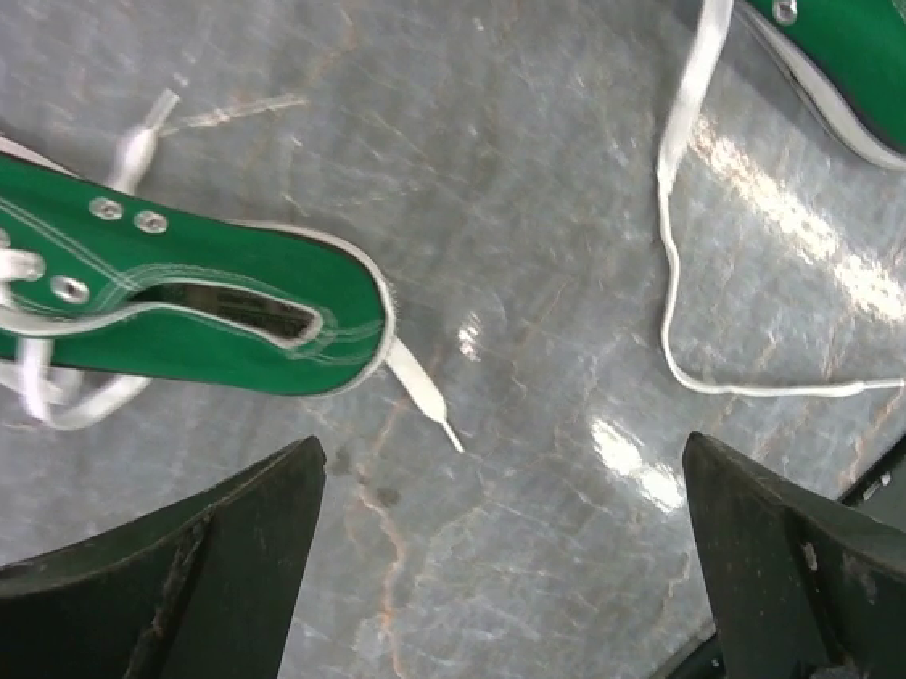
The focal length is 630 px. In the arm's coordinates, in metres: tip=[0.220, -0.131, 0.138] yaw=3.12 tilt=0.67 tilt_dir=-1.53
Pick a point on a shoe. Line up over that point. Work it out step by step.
Shoe: at (903, 66)
Going straight down, the gripper lands at: (521, 351)
Offset right in the picture ≈ 0.126 m
Offset up in the picture ≈ 0.103 m
Picture right, in the arm's axes = (cos(yaw), sin(yaw)) = (cos(3.12), sin(3.12)) = (-1.000, 0.022)
Picture up, in the arm's axes = (-sin(yaw), cos(yaw)) = (-0.022, -1.000)
Move = offset right × picture right + offset up × picture up = 0.126 × (-1.000, 0.022) + 0.103 × (-0.022, -1.000) = (-0.128, -0.100) m
Target = tip + move = (0.220, -0.131) + (-0.128, -0.100) = (0.092, -0.231) m
Distance to move = √((-0.128)² + (-0.100)²) = 0.162 m
Lined up to begin with (within 0.02 m)? 0.162 ≥ 0.02, so no
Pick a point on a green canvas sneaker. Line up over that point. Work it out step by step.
Green canvas sneaker: at (108, 280)
Going straight down, the gripper lands at: (521, 351)
Offset right in the picture ≈ -0.137 m
Offset up in the picture ≈ 0.036 m
Picture right, in the arm's axes = (cos(yaw), sin(yaw)) = (cos(3.12), sin(3.12)) = (-1.000, 0.022)
Picture up, in the arm's axes = (-sin(yaw), cos(yaw)) = (-0.022, -1.000)
Move = offset right × picture right + offset up × picture up = -0.137 × (-1.000, 0.022) + 0.036 × (-0.022, -1.000) = (0.136, -0.039) m
Target = tip + move = (0.220, -0.131) + (0.136, -0.039) = (0.356, -0.170) m
Distance to move = √(0.136² + (-0.039)²) = 0.141 m
Lined up to begin with (within 0.02 m)? 0.141 ≥ 0.02, so no
